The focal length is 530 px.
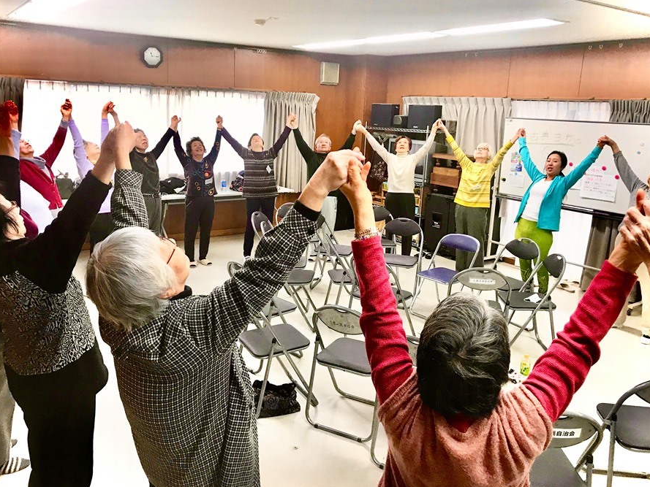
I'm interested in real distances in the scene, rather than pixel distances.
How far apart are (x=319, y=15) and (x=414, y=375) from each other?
13.9 feet

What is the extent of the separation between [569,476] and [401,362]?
4.95 ft

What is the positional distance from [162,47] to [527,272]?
5.22 metres

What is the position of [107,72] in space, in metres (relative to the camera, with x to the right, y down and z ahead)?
(-2.67, -2.10, 6.47)

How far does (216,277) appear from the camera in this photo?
19.4 ft

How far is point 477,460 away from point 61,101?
6.61 meters

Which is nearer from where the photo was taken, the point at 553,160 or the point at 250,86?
the point at 553,160

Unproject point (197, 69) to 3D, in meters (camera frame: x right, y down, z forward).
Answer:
(-1.72, -2.35, 7.12)

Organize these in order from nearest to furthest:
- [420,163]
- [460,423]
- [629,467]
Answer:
[460,423] → [629,467] → [420,163]

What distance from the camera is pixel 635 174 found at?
5.15 m

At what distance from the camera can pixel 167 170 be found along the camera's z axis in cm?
721

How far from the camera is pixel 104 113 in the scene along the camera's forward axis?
7.33 feet

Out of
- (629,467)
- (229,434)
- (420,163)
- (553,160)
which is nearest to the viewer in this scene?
(229,434)

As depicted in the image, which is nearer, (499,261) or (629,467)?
(629,467)

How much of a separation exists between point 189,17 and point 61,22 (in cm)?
172

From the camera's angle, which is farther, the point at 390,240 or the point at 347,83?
the point at 347,83

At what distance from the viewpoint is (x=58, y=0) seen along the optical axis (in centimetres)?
428

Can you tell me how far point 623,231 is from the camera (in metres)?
1.04

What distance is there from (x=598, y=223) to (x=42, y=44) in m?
6.54

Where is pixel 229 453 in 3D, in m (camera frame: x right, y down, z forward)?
(-0.27, 0.59, 1.49)

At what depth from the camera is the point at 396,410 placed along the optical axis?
102cm

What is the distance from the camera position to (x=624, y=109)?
555cm

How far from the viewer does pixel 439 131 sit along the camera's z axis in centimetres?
728
